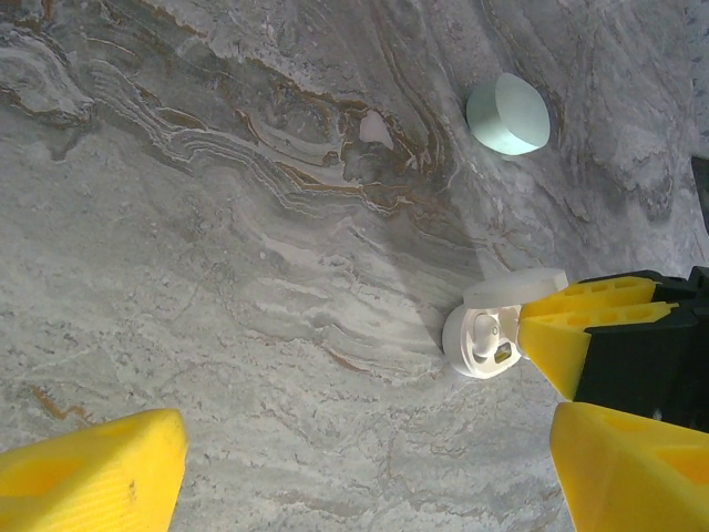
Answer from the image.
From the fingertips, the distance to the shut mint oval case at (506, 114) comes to 21 centimetres.
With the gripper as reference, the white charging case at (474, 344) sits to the right.
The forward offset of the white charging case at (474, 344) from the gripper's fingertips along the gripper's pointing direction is 11 centimetres.
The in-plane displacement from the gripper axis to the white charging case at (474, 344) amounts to 5 centimetres to the right and 6 centimetres down.
